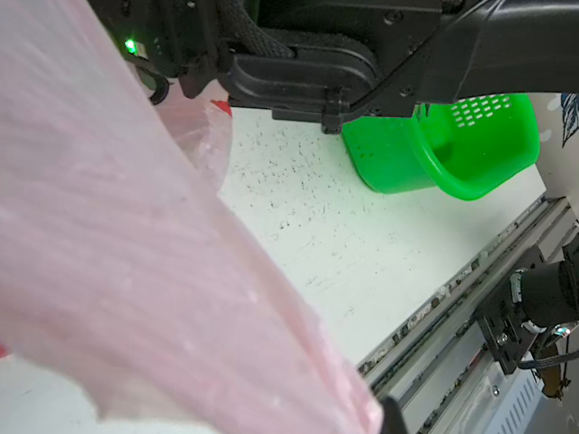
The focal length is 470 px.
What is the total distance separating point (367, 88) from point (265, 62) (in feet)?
0.11

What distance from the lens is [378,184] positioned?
426 mm

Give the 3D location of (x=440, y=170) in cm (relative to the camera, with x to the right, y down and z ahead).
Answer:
(11.6, -3.4, 34.4)

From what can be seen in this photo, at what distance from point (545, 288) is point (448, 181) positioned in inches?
9.52

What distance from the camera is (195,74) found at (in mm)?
182

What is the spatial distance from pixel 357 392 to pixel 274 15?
4.22 inches

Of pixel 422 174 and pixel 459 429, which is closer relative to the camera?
pixel 422 174

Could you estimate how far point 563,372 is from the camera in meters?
0.56

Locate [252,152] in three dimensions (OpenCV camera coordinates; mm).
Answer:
(-26, -49, 371)

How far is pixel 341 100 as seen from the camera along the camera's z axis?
0.500 ft

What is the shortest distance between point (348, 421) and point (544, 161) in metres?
0.82

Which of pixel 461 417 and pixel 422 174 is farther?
pixel 461 417

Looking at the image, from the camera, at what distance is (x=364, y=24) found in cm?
14.0

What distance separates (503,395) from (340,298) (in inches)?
8.89

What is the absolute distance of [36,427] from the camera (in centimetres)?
25.1

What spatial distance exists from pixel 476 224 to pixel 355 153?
21.2 cm

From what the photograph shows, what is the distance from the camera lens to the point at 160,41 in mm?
169

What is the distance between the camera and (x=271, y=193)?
0.37 meters

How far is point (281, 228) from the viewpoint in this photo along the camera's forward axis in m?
0.37

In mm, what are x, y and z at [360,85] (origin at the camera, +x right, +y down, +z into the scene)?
(24, -41, 149)
